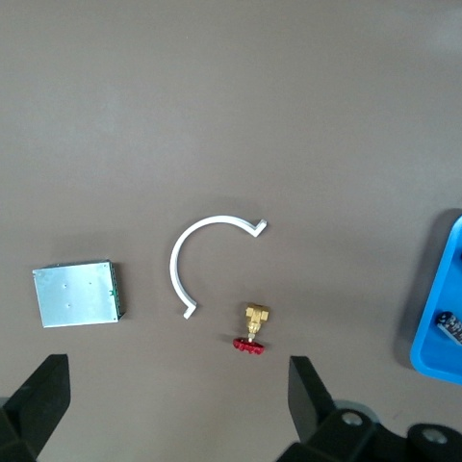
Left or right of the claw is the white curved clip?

Right

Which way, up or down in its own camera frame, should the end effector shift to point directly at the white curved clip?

Up

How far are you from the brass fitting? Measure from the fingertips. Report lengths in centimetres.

43.5cm

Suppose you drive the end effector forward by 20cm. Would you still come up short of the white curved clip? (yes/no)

Yes

